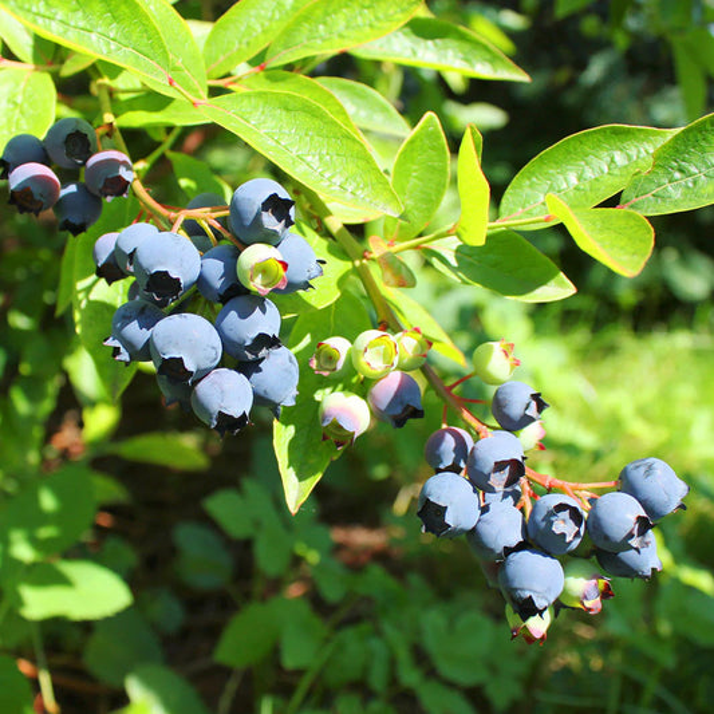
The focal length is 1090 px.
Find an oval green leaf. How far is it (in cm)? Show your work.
Pixel: (306, 146)
Opposite edges: (217, 98), (399, 202)
Apparent size = √((399 - 217)² + (202 - 98)²) = 210 px
Real size ≈ 4.3 cm
Distance from the camera = focal length · real size / apparent size = 1090 · 4.3 / 210 = 22.3 cm
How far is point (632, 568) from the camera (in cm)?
22.5
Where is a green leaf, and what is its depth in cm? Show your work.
Pixel: (303, 415)
Opposite edges: (290, 509), (346, 292)
Apparent size = √((346 - 290)² + (509 - 292)²) = 224 px
Real size ≈ 5.0 cm
Distance from the camera = focal length · real size / apparent size = 1090 · 5.0 / 224 = 24.3 cm
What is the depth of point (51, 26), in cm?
21.4
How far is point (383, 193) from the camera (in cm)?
22.1
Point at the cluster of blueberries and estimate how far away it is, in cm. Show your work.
Pixel: (547, 520)
Opposite edges: (434, 432), (649, 576)
Apparent size = √((649 - 434)² + (576 - 432)²) = 259 px
Real size ≈ 5.3 cm
Distance from the camera = focal length · real size / apparent size = 1090 · 5.3 / 259 = 22.3 cm
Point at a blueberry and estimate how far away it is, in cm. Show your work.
Pixel: (166, 265)
Opposite edges: (154, 296), (178, 235)
Apparent size = √((178 - 154)² + (296 - 235)²) = 66 px
Real size ≈ 1.3 cm
Distance from the camera = focal length · real size / apparent size = 1090 · 1.3 / 66 = 21.5 cm
